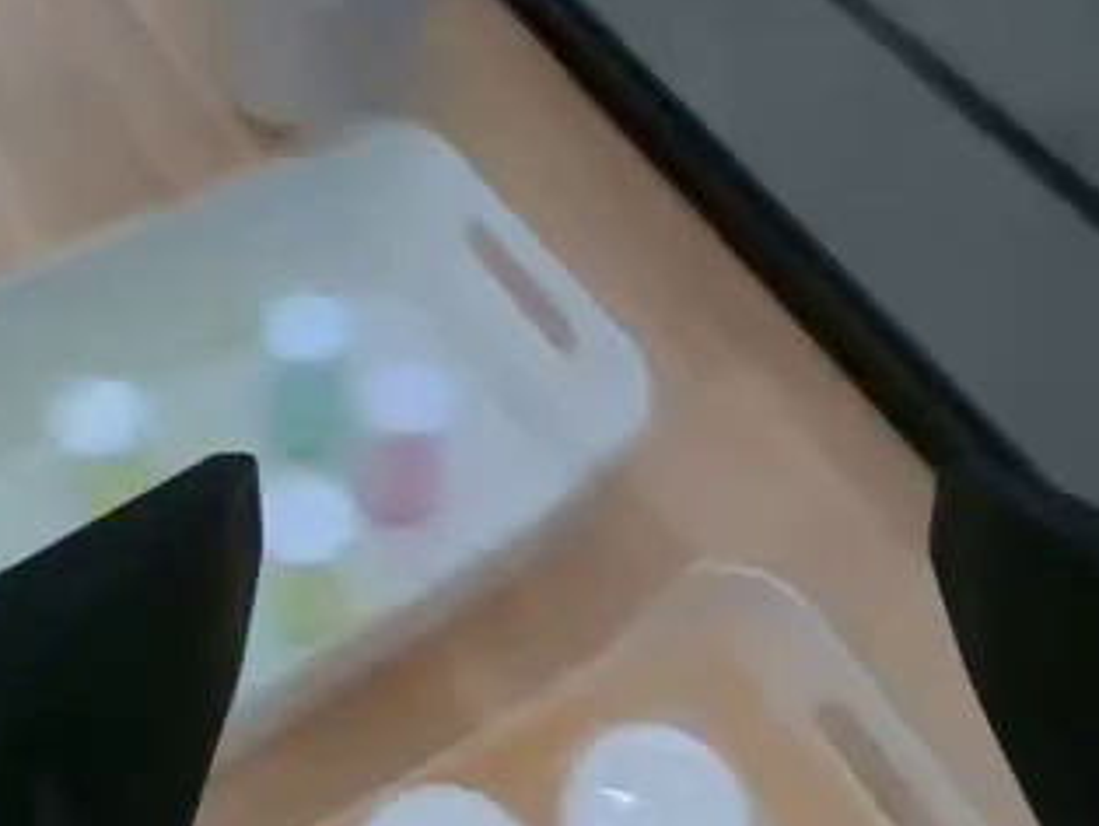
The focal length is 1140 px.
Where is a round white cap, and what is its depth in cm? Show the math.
Position in the image: (99, 411)
Edges: (50, 418), (152, 418)
Size in pixels = 152 - 50 = 102 px
Real size ~ 2.8 cm
Distance from the camera = focal length * real size / size in pixels = 1140 * 2.8 / 102 = 31.3 cm
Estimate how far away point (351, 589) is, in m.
0.358
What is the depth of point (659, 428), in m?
0.413
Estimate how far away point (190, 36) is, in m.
0.511
